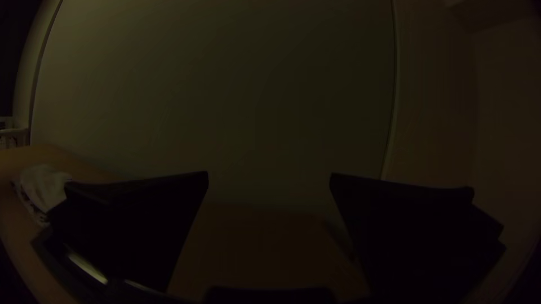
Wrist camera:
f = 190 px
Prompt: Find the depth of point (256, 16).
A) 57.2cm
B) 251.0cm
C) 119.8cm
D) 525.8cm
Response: A

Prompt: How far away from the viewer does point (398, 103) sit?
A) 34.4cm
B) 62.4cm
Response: B

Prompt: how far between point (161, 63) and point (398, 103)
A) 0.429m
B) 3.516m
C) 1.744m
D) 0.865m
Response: D

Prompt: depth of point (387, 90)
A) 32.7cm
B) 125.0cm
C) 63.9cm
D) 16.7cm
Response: C

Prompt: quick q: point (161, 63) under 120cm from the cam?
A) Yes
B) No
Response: A

